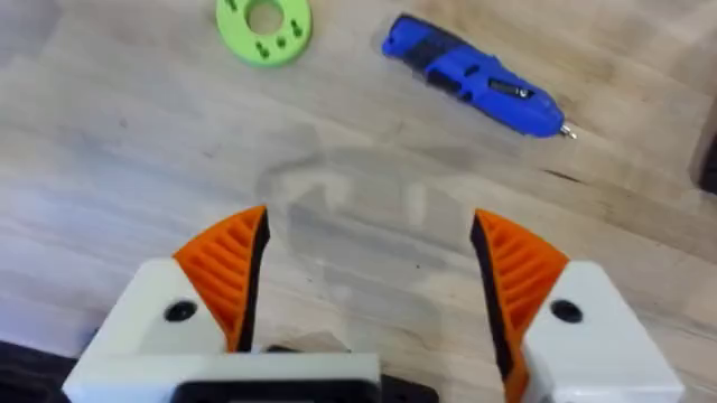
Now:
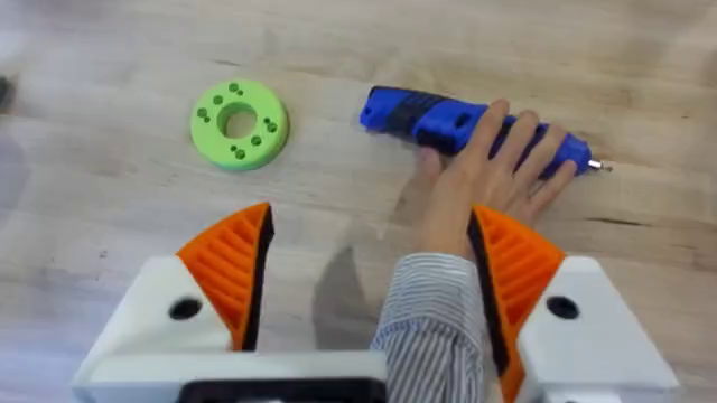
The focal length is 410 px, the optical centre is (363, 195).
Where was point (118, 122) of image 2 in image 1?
[130, 120]
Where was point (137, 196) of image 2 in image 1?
[142, 189]
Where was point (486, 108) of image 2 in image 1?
moved
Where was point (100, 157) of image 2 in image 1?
[111, 151]
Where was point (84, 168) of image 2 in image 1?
[95, 161]
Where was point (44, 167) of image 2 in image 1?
[58, 158]
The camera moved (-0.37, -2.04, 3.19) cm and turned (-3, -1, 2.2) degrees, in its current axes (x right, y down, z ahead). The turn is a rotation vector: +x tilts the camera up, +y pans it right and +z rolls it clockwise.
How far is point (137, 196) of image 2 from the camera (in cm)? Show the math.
Match in image 1: (142, 189)
Lens distortion: small
With the camera's turn undone = (142, 189) rotated by (3, 1, -2.2) degrees = (150, 176)
Parallax in y = 176 - 196 = -20 px
Pixels from centre = 176 - 195 = -19 px
Depth = (focal length * move down - pixels from centre * move ahead) / parallax = (410 * (-2.04) - (-19) * 3.19) / (-20) = (-836.4 - (-60.61)) / (-20) = -775.79 / (-20) = 38.8 cm
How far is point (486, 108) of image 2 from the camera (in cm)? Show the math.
Match in image 1: it moved, so can't triangulate
Estimated depth: about 34.0 cm
